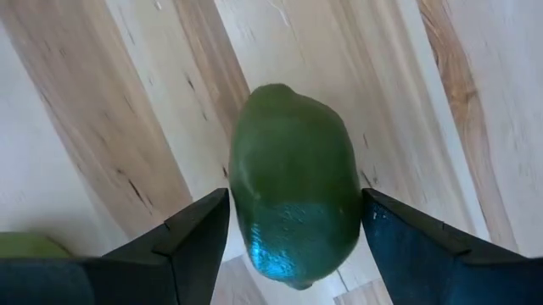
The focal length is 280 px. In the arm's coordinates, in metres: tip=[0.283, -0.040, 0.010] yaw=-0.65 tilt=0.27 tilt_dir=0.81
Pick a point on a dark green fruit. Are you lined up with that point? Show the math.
Dark green fruit: at (292, 161)
Where the gripper would land: (298, 202)
Gap right in the image ≈ -0.004 m
Gap up in the image ≈ 0.018 m
Image right, in the arm's axes = (cos(yaw), sin(yaw)) = (cos(-0.65), sin(-0.65)) = (0.796, -0.605)
Image up, in the arm's axes = (-sin(yaw), cos(yaw)) = (0.605, 0.796)
Move = gap right × image right + gap up × image up = -0.004 × (0.796, -0.605) + 0.018 × (0.605, 0.796) = (0.008, 0.017) m
Target = tip + move = (0.283, -0.040) + (0.008, 0.017) = (0.291, -0.023) m
Distance to move = √(0.008² + 0.017²) = 0.019 m
Lined up (within 0.02 m)? 0.019 < 0.02, so yes
